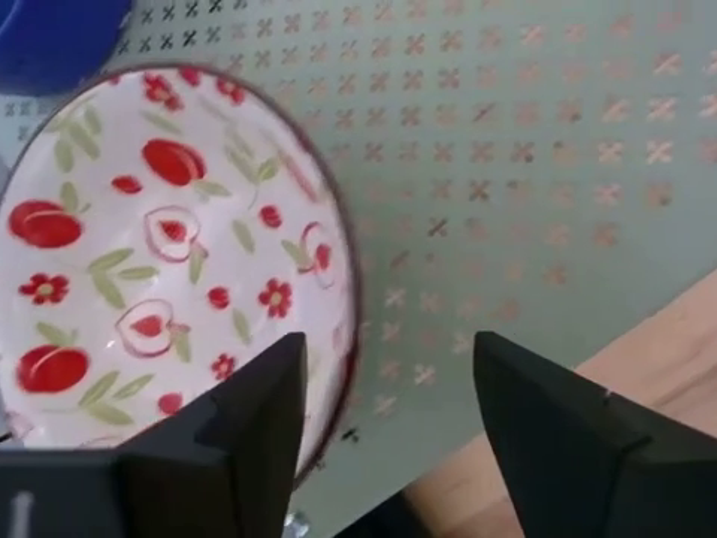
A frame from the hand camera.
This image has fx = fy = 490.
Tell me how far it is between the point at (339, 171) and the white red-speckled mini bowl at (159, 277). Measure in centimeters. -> 6.9 cm
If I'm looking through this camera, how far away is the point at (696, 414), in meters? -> 0.257 m
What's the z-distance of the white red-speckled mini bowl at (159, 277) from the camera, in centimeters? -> 15.2 cm
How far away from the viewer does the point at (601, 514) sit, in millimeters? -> 62 mm
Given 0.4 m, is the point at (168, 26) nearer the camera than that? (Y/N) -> Y
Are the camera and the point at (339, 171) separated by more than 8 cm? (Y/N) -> Y
